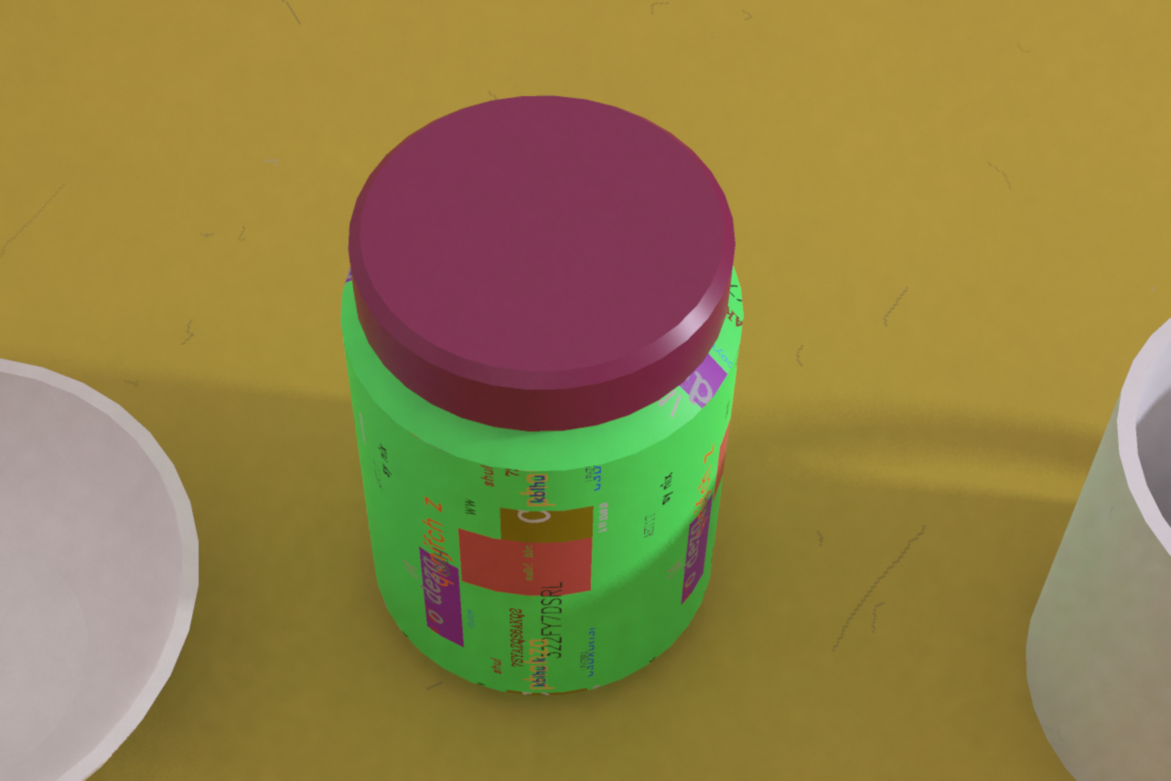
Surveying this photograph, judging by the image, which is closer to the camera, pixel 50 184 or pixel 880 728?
pixel 880 728

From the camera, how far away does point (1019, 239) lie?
44.8cm

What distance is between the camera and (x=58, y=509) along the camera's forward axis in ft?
1.278

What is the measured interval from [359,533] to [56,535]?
60mm

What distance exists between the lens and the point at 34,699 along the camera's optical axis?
0.372m

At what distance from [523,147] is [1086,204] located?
182 mm

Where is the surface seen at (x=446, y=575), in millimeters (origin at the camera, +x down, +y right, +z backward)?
(32, -24, -345)

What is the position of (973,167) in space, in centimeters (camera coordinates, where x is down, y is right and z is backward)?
(-5.2, 9.1, -46.1)

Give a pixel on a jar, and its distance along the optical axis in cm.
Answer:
(542, 387), 29.7 cm

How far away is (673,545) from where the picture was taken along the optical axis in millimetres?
346

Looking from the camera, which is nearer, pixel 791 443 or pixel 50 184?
pixel 791 443

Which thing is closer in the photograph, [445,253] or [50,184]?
[445,253]

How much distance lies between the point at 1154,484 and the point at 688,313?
12.9 centimetres

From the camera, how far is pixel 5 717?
1.212ft

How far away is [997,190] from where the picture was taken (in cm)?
45.7

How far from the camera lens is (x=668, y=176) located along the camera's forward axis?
32.1cm

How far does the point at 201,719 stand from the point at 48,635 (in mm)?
35

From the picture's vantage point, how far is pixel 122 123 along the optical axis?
1.528ft
